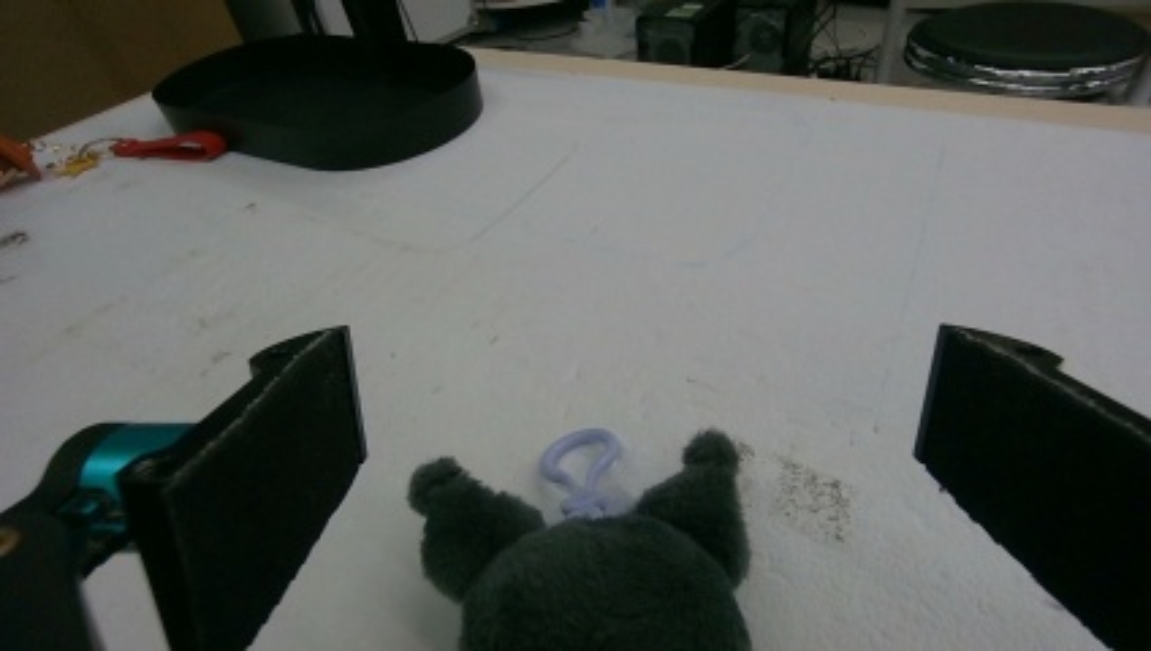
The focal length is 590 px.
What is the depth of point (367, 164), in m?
0.389
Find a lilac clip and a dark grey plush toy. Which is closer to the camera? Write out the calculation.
Lilac clip: at (582, 467), depth ≈ 20.1 cm
Dark grey plush toy: at (604, 576), depth ≈ 12.3 cm
Depths: 12.3 < 20.1
Answer: dark grey plush toy
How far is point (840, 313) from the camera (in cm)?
24.1
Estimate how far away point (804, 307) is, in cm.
24.6
